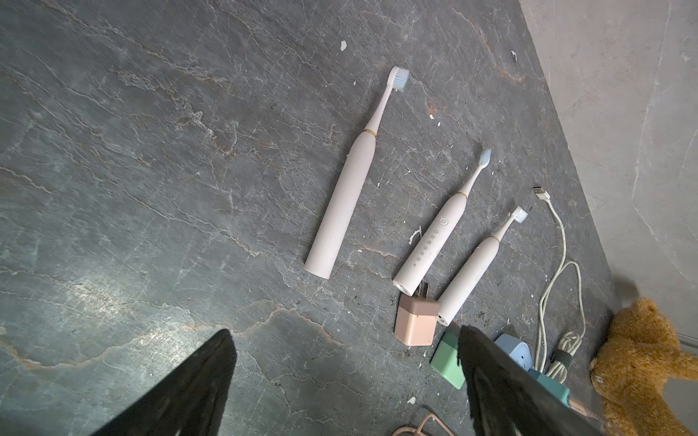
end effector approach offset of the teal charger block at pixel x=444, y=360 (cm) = 12.2
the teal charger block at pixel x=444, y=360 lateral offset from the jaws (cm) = 11.6 right
